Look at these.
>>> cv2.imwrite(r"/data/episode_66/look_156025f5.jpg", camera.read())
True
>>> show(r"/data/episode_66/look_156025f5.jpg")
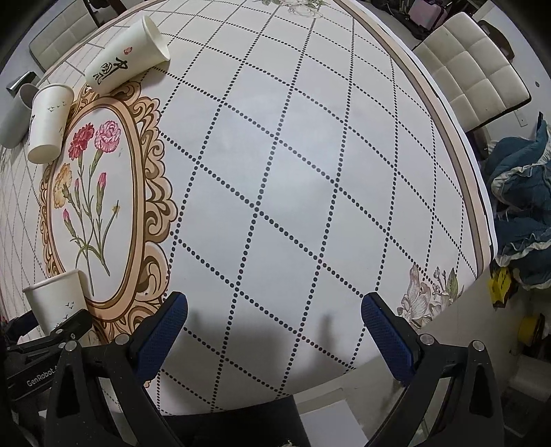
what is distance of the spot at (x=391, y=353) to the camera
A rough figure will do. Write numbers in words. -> seventy-one millimetres
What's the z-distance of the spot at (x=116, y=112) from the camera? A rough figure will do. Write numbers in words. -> one hundred fifty-seven millimetres
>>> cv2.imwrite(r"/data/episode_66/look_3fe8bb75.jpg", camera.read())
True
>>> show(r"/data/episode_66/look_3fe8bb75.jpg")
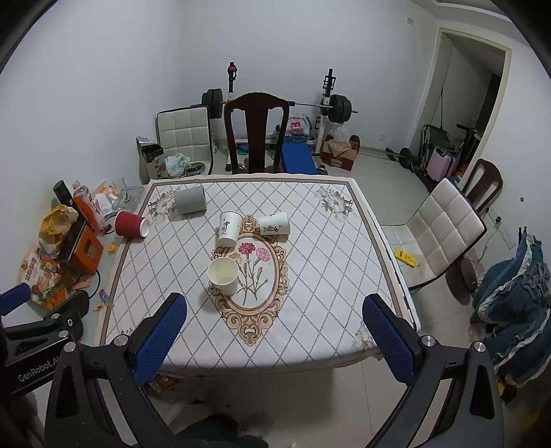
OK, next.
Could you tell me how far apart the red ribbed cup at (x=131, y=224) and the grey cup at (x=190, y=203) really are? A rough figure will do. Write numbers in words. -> two hundred sixteen millimetres
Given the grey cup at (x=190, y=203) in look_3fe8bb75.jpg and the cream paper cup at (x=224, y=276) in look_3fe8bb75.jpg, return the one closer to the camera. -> the cream paper cup
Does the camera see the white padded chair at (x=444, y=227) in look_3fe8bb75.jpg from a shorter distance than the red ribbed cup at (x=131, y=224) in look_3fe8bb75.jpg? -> no
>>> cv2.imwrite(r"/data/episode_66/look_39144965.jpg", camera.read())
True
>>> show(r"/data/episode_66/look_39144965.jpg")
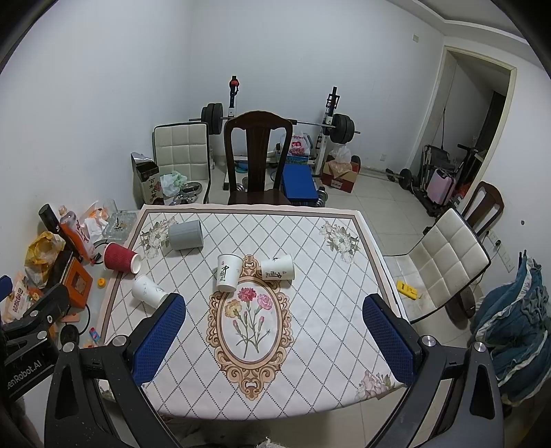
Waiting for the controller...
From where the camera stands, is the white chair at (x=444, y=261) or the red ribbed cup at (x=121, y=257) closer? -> the red ribbed cup
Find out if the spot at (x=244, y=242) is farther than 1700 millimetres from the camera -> no
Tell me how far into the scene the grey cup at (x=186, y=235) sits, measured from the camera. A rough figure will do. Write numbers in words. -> five hundred ninety-seven millimetres
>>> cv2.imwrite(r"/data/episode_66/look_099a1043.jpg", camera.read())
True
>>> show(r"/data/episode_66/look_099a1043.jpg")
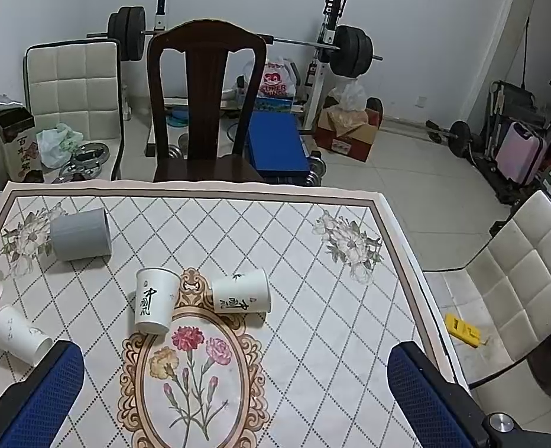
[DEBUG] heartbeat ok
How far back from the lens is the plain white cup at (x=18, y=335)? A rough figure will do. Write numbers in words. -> four hundred thirteen millimetres
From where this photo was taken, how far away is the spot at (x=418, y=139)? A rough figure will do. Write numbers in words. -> two thousand eight hundred ninety-one millimetres
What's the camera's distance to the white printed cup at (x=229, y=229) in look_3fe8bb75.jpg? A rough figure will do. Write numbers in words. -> six hundred millimetres
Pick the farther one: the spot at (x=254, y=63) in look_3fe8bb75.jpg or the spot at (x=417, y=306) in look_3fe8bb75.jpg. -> the spot at (x=254, y=63) in look_3fe8bb75.jpg
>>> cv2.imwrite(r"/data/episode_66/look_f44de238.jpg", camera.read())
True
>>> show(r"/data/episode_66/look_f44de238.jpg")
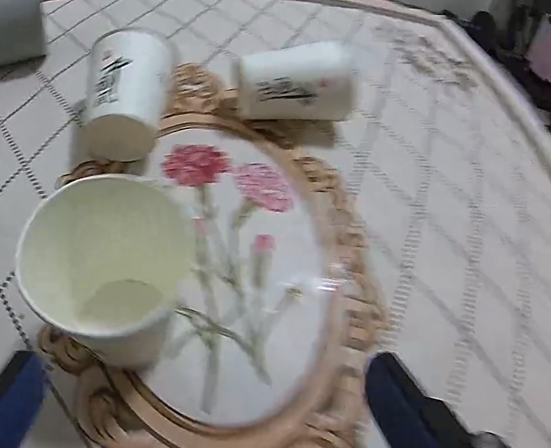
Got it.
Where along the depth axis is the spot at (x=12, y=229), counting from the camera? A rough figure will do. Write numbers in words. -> two hundred thirty-nine millimetres
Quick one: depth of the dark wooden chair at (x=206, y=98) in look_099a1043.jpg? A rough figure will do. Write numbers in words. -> one thousand two hundred eighty-four millimetres
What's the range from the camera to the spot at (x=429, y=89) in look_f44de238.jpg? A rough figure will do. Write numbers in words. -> four hundred fifty-six millimetres
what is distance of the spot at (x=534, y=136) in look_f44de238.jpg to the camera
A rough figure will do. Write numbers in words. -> four hundred sixty-seven millimetres
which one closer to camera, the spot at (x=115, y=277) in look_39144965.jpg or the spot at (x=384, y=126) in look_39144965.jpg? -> the spot at (x=115, y=277) in look_39144965.jpg
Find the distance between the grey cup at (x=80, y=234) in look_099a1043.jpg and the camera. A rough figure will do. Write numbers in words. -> five hundred fifty-three millimetres
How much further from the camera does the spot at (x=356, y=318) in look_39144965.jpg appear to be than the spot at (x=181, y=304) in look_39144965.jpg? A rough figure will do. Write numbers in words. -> four hundred thirty-six millimetres
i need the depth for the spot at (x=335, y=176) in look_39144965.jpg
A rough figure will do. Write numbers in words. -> two thousand two hundred four millimetres
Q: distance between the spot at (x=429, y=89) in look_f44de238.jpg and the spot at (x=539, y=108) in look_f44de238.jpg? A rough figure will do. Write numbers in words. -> two thousand five hundred millimetres
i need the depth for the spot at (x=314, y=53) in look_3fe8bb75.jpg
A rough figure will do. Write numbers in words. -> one thousand six hundred fifty-two millimetres
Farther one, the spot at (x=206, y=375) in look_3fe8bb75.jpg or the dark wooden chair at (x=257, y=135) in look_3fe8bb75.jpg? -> the dark wooden chair at (x=257, y=135) in look_3fe8bb75.jpg
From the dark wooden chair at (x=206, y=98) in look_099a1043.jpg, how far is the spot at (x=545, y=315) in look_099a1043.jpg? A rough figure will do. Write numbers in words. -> one thousand three hundred seventy-six millimetres
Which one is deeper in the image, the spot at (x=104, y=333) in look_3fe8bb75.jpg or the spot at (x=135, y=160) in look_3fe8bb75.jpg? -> the spot at (x=135, y=160) in look_3fe8bb75.jpg
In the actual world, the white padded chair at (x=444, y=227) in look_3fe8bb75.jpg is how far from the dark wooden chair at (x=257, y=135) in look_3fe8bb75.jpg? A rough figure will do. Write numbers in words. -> one thousand two hundred ninety-eight millimetres
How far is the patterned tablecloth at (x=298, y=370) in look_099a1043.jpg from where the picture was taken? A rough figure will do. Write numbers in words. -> five hundred thirty-nine millimetres
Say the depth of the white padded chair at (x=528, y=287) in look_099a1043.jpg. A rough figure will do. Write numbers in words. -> nine hundred fifty-one millimetres
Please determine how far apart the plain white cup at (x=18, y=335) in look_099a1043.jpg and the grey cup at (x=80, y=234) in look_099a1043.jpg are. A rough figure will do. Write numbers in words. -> two hundred four millimetres
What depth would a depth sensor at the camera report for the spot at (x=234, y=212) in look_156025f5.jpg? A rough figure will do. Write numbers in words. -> one hundred sixty-two millimetres
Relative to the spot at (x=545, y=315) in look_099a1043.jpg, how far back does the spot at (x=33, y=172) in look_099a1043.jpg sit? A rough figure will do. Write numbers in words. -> two hundred nine millimetres
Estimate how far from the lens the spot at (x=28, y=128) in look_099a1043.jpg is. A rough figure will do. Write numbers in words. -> nine hundred sixty-five millimetres
